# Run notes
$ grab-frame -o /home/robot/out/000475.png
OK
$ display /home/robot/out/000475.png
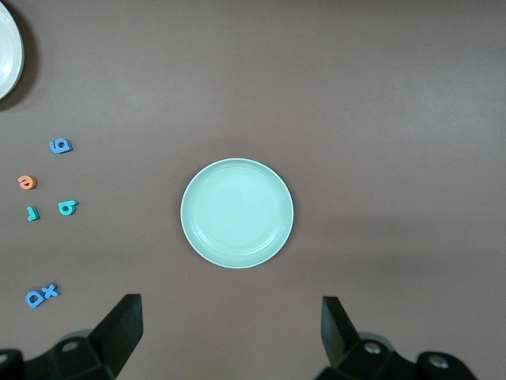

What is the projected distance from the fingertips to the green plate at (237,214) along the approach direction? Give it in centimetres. Around 39.5cm.
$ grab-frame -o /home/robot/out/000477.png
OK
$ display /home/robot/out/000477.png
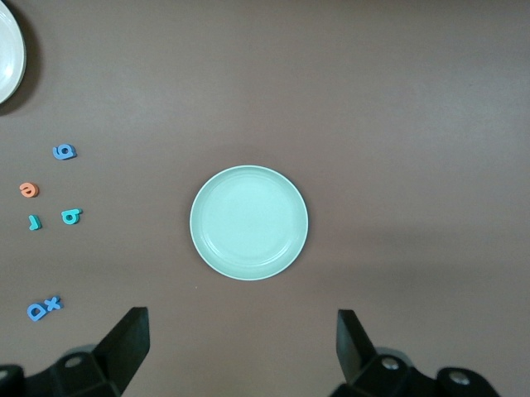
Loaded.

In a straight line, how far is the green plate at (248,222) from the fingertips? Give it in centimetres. Around 39.7cm.
